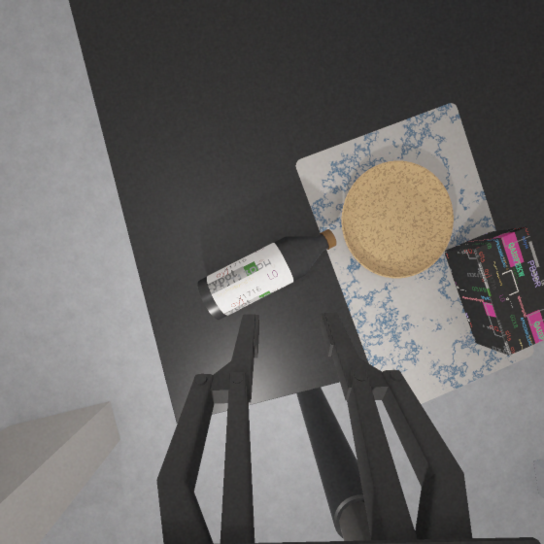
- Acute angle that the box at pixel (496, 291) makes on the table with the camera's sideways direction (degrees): 68
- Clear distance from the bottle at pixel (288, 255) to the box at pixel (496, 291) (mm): 213
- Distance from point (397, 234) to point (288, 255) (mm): 218
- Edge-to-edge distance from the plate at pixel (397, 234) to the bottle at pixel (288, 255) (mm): 25
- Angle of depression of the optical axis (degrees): 86
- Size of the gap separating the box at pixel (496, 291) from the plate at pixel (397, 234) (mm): 12
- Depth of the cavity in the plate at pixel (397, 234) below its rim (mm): 14
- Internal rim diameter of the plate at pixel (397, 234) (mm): 193
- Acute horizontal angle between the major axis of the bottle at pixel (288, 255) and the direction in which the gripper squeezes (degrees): 26
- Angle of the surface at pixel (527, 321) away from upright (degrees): 90
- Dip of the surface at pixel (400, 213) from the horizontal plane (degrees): 0
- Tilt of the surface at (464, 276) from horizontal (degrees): 90
